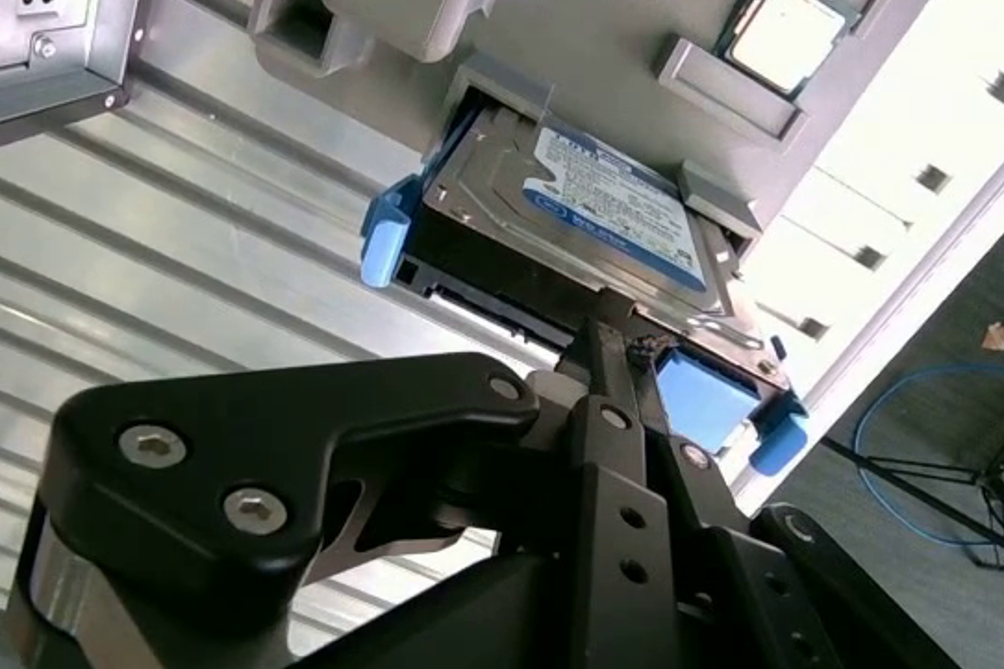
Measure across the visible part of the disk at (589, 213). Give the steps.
Physical span: about 9.5 cm
Edge pixels: (457, 145), (746, 293)
Span in the image = sqrt((746 - 457)^2 + (293 - 145)^2) = 325 px
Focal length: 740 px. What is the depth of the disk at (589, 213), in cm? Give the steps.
Distance from the camera = focal length * physical span / span in the image = 740 * 9.5 / 325 = 21.6 cm
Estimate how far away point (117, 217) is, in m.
0.330
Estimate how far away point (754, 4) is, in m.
0.259
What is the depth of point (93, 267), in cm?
34.3
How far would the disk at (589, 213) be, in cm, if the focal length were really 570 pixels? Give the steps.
Distance from the camera = focal length * physical span / span in the image = 570 * 9.5 / 325 = 16.7 cm
